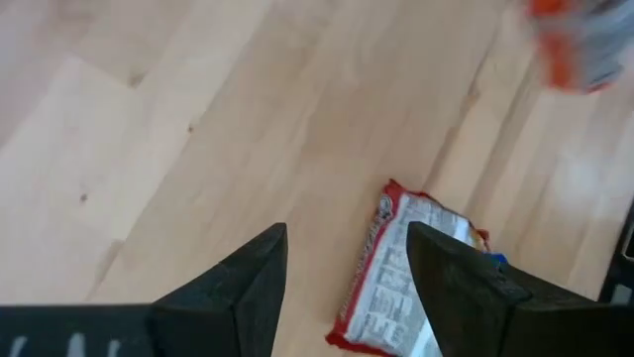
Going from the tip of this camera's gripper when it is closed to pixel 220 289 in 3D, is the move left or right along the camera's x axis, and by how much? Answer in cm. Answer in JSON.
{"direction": "left", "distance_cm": 2.9}

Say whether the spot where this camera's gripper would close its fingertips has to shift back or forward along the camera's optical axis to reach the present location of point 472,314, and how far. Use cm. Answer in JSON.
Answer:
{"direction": "back", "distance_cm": 4.1}

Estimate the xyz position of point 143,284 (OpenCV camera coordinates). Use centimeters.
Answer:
(-12.4, 7.2, 22.3)

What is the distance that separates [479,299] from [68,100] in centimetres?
26.6

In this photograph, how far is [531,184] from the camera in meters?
0.311

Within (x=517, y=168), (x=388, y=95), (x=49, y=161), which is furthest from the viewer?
(x=517, y=168)

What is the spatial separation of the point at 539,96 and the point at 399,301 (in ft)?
0.824

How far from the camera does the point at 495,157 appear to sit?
0.302 meters

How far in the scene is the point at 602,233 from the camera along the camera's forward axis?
1.088ft

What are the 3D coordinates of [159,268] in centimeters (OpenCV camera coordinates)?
(-11.3, 6.1, 22.6)

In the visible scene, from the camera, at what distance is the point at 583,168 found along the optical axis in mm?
329

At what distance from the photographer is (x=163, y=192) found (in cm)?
22.9

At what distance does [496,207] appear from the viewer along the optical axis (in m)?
0.299

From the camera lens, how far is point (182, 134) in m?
0.234

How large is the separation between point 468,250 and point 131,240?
8.74 inches

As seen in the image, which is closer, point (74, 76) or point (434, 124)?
point (74, 76)

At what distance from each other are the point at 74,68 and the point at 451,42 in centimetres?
30.5

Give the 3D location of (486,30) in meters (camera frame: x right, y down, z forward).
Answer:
(0.161, -0.145, 0.306)

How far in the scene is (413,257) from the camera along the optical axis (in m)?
0.098

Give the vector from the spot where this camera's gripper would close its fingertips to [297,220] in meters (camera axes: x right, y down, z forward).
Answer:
(-0.027, 0.012, 0.142)

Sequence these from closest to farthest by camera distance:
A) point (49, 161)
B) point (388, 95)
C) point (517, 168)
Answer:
point (49, 161) → point (388, 95) → point (517, 168)

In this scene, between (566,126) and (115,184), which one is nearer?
(115,184)

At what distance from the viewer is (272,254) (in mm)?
81

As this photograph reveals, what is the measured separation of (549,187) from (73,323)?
14.98 inches

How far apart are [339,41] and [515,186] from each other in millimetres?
215

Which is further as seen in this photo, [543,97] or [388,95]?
[543,97]

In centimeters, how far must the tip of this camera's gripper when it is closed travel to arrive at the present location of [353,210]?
15.5
